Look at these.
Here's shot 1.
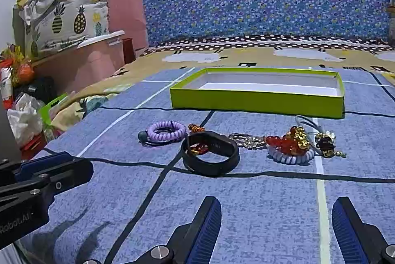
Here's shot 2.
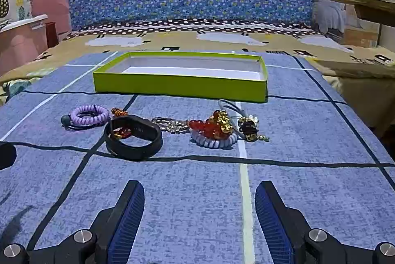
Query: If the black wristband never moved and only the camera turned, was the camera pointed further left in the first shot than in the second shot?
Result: Yes.
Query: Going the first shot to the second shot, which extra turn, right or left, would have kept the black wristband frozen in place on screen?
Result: Left.
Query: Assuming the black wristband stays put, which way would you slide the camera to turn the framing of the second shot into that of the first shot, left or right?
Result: Left.
